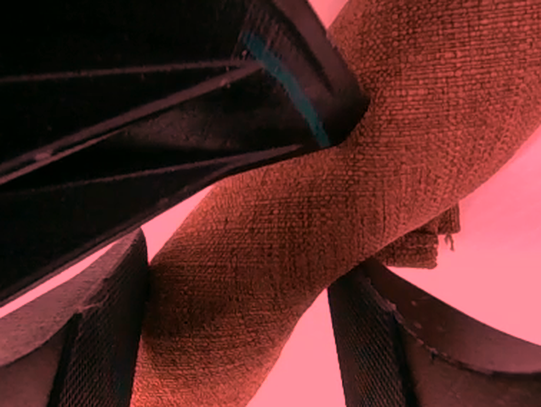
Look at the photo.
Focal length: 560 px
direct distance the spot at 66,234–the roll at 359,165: 6 centimeters
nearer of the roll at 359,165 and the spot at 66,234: The spot at 66,234
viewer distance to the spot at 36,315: 9 centimeters
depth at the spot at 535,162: 14 centimeters
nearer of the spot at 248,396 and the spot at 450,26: The spot at 450,26
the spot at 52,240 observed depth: 7 centimeters
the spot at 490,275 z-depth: 15 centimeters
